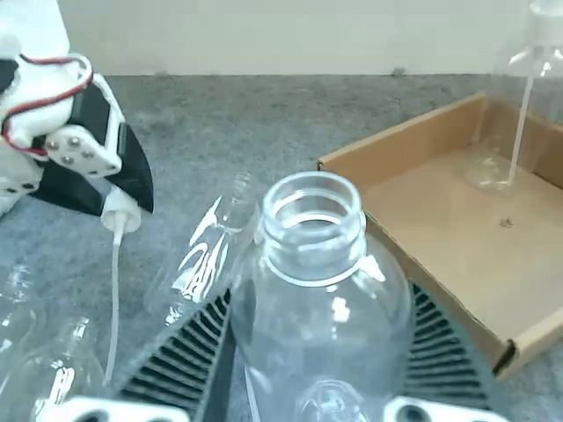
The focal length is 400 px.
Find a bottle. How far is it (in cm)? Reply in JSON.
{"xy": [321, 301], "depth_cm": 9.2}
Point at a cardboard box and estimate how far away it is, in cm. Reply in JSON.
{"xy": [491, 268], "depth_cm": 23.5}
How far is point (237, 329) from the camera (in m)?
0.105
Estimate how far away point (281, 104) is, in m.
0.401
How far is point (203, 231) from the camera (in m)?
0.280
